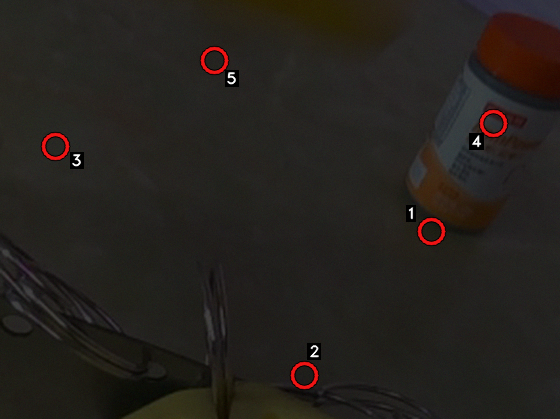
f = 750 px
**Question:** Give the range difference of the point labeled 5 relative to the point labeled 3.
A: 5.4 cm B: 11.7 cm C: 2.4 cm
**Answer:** B

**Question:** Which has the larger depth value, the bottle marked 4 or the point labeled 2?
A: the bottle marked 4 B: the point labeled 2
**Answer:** A

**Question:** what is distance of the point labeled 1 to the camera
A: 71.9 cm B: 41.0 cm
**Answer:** B

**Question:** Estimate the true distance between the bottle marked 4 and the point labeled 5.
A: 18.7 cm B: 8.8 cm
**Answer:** A

